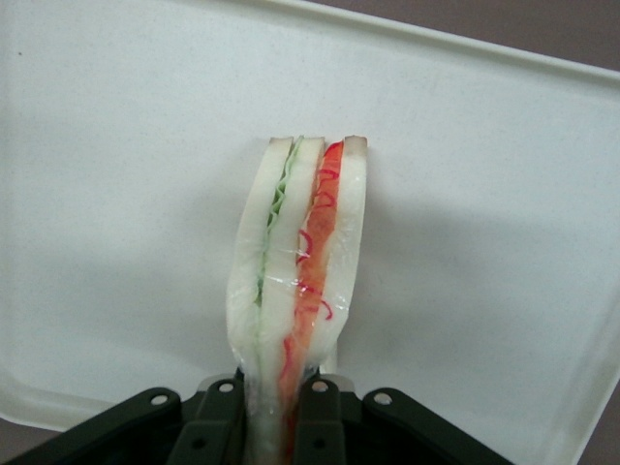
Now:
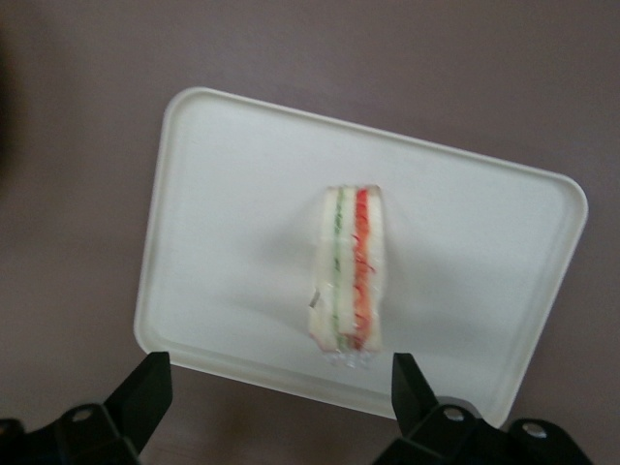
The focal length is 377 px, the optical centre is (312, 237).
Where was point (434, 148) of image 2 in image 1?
[452, 48]
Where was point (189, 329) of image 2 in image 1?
[64, 370]
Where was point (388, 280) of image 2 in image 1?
[376, 284]
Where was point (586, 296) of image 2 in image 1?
out of view
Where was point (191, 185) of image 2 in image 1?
[29, 134]
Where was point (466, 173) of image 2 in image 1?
[509, 94]
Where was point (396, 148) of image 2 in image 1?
[384, 51]
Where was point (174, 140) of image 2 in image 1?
out of view
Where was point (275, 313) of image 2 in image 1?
[196, 341]
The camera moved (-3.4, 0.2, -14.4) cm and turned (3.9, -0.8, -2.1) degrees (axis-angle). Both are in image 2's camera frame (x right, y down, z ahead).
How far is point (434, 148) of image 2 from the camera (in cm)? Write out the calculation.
Match in image 1: (452, 48)
Lens distortion: small
With the camera's turn undone = (452, 48) rotated by (-3.9, 0.8, 2.1) degrees = (460, 83)
Parallax in y = 83 - 148 = -65 px
Pixels from centre = 83 - 237 = -154 px
Depth = (focal length × move down - pixels from centre × move ahead) / parallax = (377 × 0.2 - (-154) × (-14.4)) / (-65) = (75.4 - 2217.6) / (-65) = -2142.2 / (-65) = 33.0 cm
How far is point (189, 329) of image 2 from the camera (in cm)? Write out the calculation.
Match in image 1: (64, 370)
Lens distortion: small
With the camera's turn undone = (64, 370) rotated by (-3.9, 0.8, 2.1) degrees = (60, 389)
Parallax in x = 60 - 189 = -129 px
Pixels from centre = 60 - 312 = -252 px
Depth = (focal length × move right - pixels from centre × move ahead) / parallax = (377 × (-3.4) - (-252) × (-14.4)) / (-129) = (-1281.8 - 3628.8) / (-129) = -4910.6 / (-129) = 38.1 cm
